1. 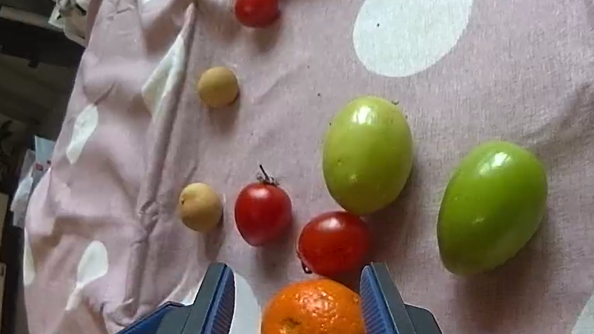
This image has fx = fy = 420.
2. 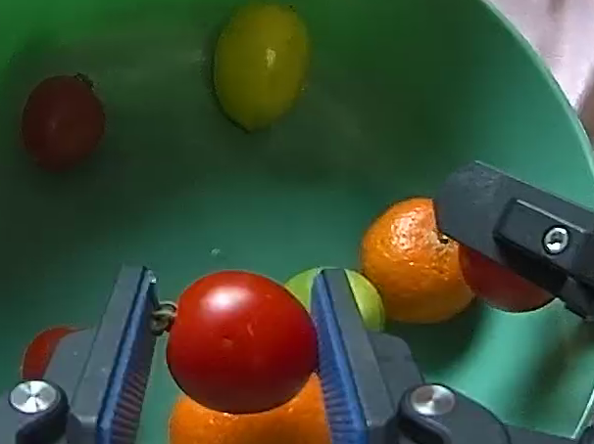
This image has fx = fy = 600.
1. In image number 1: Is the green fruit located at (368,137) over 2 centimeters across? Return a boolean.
true
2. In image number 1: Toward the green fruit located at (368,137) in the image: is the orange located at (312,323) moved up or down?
up
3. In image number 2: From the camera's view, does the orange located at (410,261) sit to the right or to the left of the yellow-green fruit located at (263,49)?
right
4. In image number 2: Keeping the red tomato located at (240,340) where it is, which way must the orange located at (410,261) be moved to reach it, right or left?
left
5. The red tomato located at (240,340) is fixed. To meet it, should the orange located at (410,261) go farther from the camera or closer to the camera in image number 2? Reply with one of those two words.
closer
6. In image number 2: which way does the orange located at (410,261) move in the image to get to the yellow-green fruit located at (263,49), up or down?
up
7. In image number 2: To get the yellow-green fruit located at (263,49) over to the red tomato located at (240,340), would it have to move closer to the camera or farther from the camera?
closer
